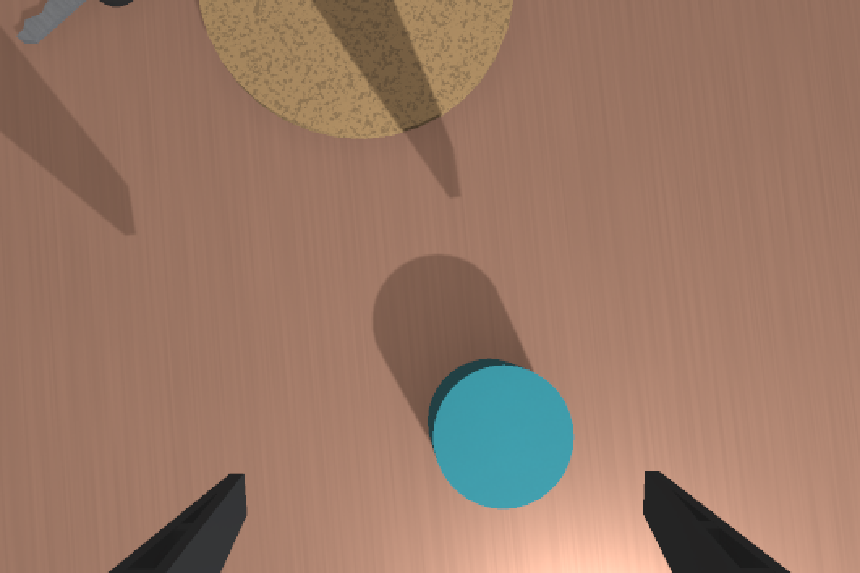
The surface at (622,225) is located 11.2 cm from the end effector's fingertips.
The cylinder is located 3.9 cm from the end effector's fingertips.
The coaster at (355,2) is located 15.4 cm from the end effector's fingertips.
The surface at (595,334) is located 8.8 cm from the end effector's fingertips.
The surface at (38,389) is located 13.7 cm from the end effector's fingertips.
